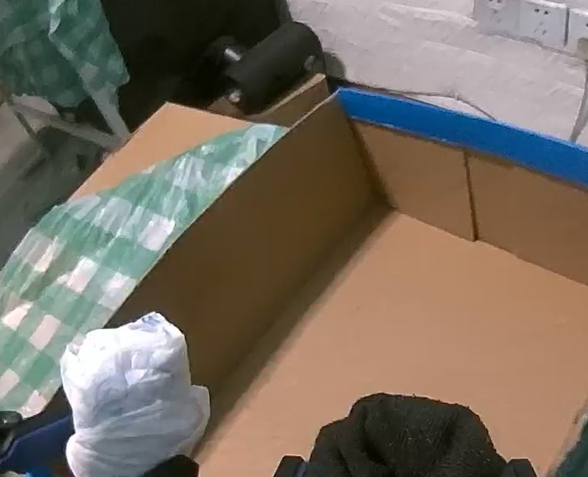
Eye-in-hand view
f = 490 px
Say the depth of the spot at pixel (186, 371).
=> About 164 mm.
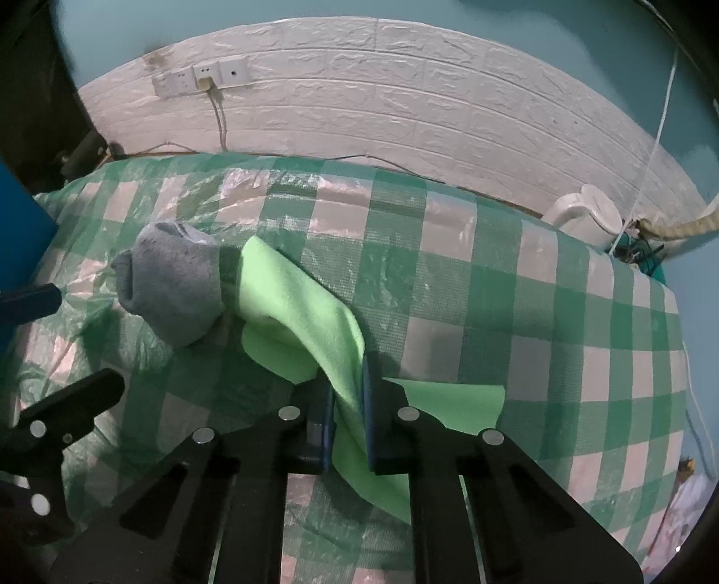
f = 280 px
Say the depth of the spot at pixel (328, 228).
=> About 144 mm.
